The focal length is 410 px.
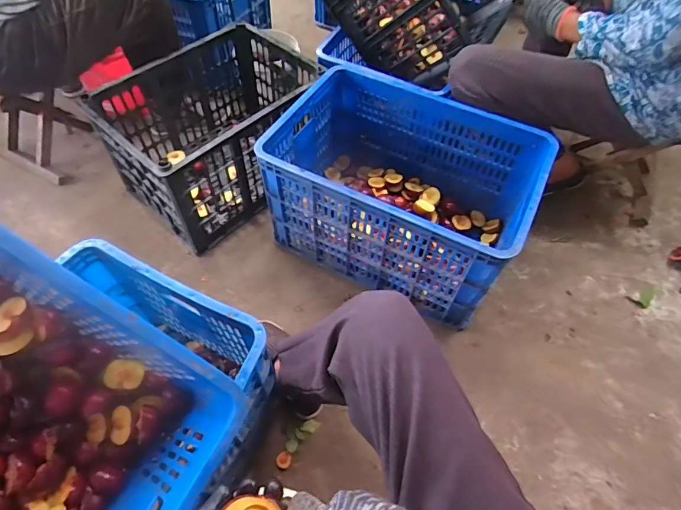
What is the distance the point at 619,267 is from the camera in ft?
3.400

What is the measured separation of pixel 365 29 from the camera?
112.5 centimetres

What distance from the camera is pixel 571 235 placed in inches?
44.04

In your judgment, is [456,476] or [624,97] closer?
[456,476]

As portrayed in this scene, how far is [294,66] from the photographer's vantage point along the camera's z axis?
1.106 meters

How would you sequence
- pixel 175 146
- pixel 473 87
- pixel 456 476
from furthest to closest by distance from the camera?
pixel 175 146, pixel 473 87, pixel 456 476

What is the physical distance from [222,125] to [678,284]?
1296mm

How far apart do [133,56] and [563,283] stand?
1265 millimetres

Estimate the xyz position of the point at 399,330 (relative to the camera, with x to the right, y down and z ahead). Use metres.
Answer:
(0.066, 0.084, 0.457)

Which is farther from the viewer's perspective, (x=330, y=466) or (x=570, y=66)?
(x=570, y=66)

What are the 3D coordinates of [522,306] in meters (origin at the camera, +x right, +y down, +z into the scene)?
(0.434, 0.124, 0.984)

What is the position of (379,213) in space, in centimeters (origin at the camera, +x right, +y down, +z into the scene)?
(7.3, -7.7, 77.2)

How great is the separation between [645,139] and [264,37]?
0.954 metres

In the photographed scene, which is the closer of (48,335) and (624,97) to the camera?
(48,335)

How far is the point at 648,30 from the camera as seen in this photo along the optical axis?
799 mm

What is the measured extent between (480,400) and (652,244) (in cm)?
64.4

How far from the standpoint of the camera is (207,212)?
99.4 centimetres

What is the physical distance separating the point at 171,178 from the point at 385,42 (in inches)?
27.57

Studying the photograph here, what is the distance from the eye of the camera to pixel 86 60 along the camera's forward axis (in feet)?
3.358

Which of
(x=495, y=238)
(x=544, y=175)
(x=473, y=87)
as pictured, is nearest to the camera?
(x=544, y=175)

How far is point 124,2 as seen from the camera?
0.948 meters

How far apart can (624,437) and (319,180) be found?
0.779 m

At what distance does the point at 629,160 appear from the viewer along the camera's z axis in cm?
108.2
